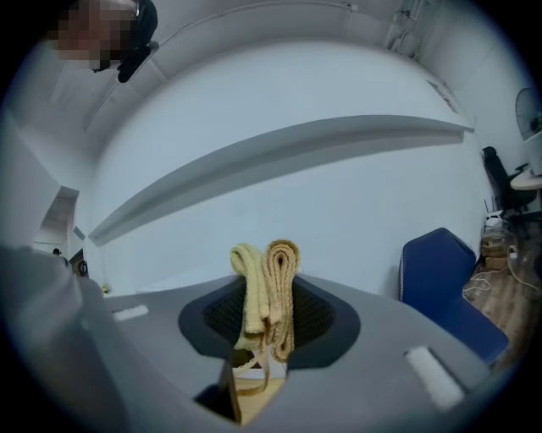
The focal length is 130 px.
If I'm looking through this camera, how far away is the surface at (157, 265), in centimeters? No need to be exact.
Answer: Relative to the camera, the surface at (157, 265) sits at a depth of 67 centimeters.
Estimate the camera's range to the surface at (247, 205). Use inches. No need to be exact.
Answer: The camera is separated from the surface at (247, 205) by 26 inches.
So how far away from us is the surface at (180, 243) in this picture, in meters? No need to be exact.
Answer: Relative to the camera, the surface at (180, 243) sits at a depth of 0.67 meters.
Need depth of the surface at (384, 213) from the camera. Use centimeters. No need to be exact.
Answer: Relative to the camera, the surface at (384, 213) sits at a depth of 55 centimeters.
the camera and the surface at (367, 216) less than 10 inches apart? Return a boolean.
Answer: False
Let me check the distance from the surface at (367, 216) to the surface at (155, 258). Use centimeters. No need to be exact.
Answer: The segment joining the surface at (367, 216) and the surface at (155, 258) has a length of 133 centimeters.
